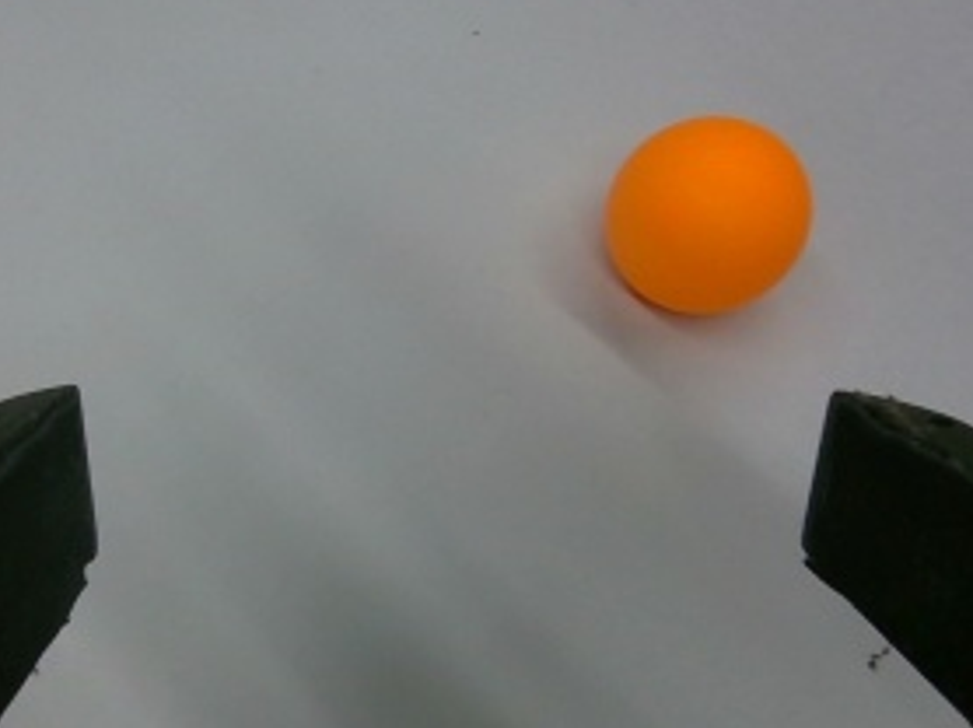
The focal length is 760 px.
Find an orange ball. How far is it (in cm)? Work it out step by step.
Location: (712, 197)
Endpoints: (708, 117), (708, 313)
Size in the image = 313 - 117 = 196 px
Real size ≈ 3.8 cm
Distance from the camera = focal length × real size / size in the image = 760 × 3.8 / 196 = 14.7 cm
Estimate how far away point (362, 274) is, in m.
0.170
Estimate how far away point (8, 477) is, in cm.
7.1
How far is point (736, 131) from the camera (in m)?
0.146
